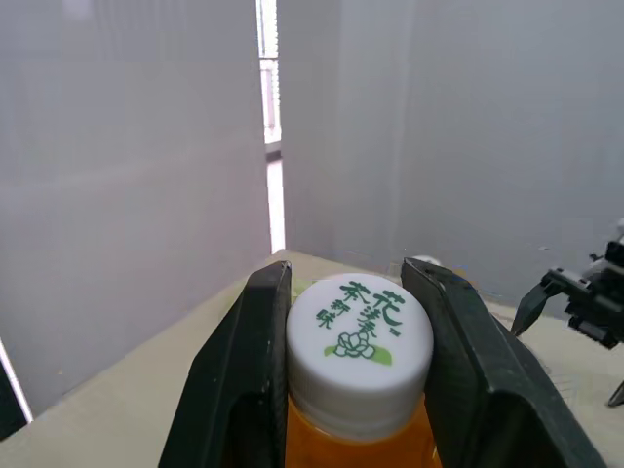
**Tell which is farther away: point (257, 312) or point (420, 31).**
Point (420, 31)

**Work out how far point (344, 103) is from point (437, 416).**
0.880 m

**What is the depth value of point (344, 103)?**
0.886 m

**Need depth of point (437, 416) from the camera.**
0.073 m

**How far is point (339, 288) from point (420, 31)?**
0.869 m

